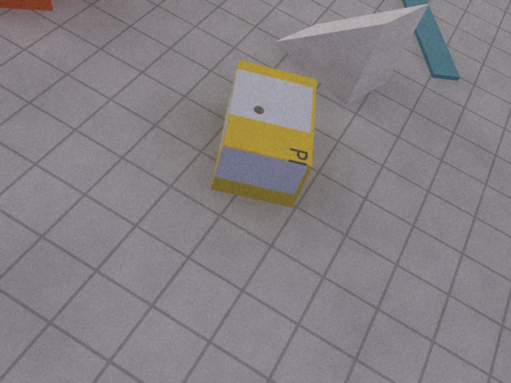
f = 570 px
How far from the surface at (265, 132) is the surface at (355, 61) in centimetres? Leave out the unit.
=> 8.9
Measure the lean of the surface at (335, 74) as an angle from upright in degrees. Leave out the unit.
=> 0
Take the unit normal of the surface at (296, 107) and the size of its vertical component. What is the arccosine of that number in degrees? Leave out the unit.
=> 0
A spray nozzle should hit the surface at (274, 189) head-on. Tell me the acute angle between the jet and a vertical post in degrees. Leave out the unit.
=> 90
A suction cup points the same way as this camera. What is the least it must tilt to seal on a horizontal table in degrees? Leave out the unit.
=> 39
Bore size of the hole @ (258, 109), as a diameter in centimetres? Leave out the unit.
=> 0.5
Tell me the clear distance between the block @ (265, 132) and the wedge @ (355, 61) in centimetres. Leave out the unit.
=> 3.6
